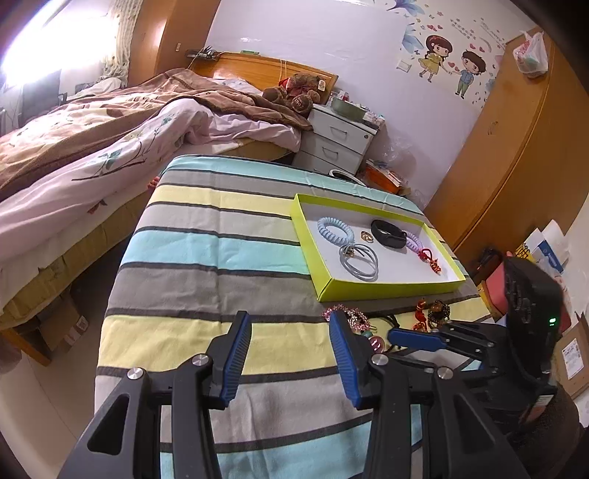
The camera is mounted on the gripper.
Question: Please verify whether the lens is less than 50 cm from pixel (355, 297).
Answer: Yep.

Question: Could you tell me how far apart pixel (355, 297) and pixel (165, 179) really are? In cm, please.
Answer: 30.9 cm

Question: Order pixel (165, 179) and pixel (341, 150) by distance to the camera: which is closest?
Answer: That would be pixel (165, 179).

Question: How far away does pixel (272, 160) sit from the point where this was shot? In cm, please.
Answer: Maybe 112.8 cm.

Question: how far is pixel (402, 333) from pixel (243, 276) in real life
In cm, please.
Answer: I'd say 16.4 cm.

